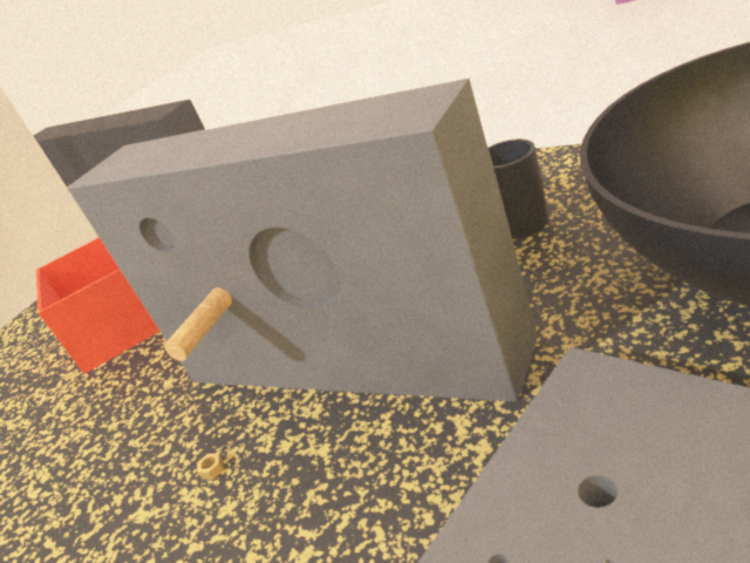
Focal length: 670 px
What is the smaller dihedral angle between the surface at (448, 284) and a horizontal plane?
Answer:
90 degrees
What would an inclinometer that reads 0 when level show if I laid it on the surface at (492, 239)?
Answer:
90 degrees
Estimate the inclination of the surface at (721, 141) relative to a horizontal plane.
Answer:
51 degrees
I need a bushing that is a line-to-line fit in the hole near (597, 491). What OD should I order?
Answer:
1.1 cm
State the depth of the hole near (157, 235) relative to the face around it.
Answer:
0.4 cm
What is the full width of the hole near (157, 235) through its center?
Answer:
1.8 cm
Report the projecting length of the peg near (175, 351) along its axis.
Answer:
3.5 cm
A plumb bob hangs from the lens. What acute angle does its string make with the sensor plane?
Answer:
31 degrees
